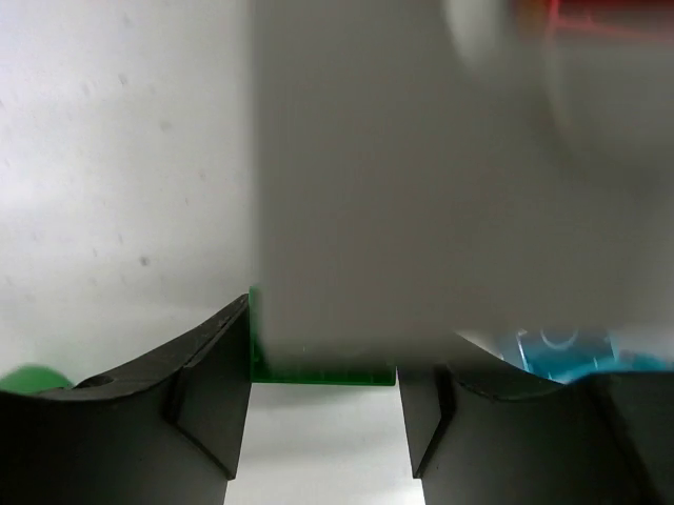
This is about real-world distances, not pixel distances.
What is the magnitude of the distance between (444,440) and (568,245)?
0.110 m

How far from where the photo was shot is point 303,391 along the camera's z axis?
15.9 centimetres

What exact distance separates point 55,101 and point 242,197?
0.072 metres

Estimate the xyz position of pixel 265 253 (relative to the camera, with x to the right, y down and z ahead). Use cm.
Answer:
(-2.7, -0.2, 15.1)

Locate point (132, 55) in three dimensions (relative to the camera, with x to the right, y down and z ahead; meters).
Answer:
(-0.072, -0.070, 0.141)

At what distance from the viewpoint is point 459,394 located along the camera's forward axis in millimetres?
68

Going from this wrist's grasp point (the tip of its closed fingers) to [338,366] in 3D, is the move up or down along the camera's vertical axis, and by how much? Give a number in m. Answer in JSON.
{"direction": "down", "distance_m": 0.020}

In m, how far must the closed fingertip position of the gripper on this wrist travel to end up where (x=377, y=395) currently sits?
0.043

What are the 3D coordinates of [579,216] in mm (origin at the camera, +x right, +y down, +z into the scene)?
(90, -16, 154)

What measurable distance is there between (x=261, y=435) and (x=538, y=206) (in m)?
0.137

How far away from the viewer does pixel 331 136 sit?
14.7cm

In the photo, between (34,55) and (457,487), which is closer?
(457,487)

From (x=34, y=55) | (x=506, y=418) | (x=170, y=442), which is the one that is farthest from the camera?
(x=34, y=55)

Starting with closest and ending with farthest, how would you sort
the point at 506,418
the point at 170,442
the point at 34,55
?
1. the point at 506,418
2. the point at 170,442
3. the point at 34,55

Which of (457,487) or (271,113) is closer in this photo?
(457,487)

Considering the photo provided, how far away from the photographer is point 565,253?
0.509ft

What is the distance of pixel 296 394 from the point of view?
0.520 ft

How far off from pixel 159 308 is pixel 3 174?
72 mm

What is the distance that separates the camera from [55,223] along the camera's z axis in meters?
0.147

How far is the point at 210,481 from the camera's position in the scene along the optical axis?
3.80 inches

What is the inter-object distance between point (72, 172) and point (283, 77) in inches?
3.24

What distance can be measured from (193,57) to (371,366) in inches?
4.82

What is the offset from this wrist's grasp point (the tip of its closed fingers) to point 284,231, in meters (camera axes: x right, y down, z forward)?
(-0.014, -0.026, 0.001)

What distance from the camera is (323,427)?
161mm

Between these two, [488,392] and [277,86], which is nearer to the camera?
[488,392]

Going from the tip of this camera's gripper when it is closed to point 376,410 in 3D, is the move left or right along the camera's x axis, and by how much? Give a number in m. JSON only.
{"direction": "right", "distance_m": 0.020}

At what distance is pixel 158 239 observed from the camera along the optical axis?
0.149 metres
